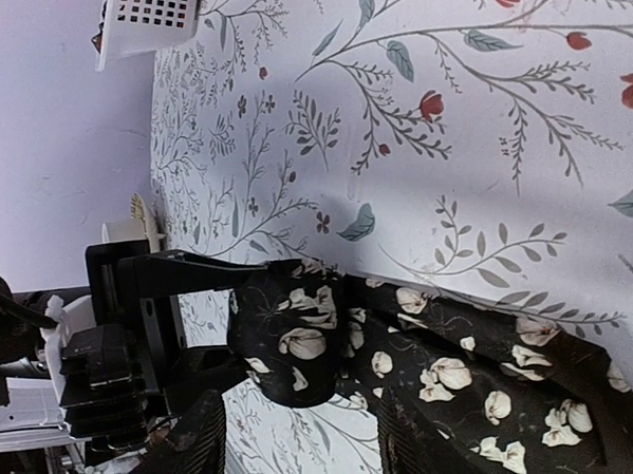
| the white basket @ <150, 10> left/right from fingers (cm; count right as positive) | -15.1 |
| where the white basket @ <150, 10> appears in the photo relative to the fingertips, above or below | above |
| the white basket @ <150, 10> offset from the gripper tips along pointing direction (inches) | 12.2 |
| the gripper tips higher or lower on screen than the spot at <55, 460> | higher |
